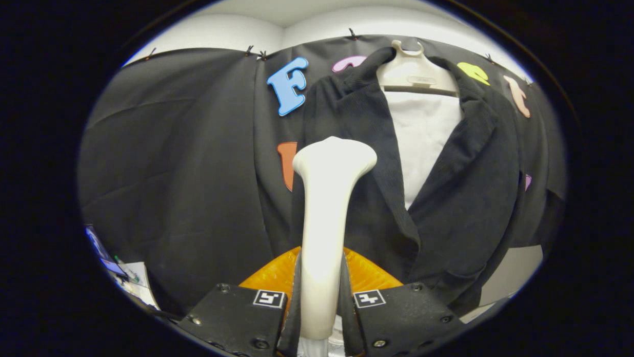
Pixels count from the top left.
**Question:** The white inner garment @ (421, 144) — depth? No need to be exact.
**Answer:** 18 cm.

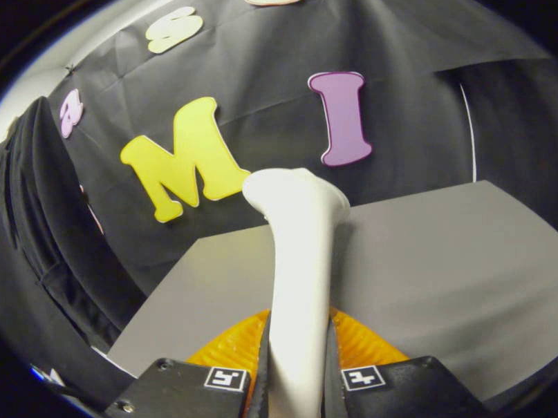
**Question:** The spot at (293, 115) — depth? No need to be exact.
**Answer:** 50 cm.

